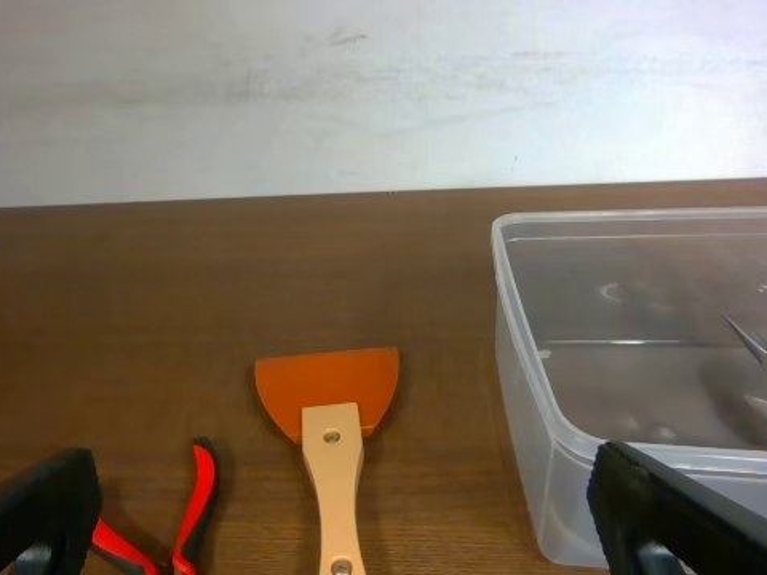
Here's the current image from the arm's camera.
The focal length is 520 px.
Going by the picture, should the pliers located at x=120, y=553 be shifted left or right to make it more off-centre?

left

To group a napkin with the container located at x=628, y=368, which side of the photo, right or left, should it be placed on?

right

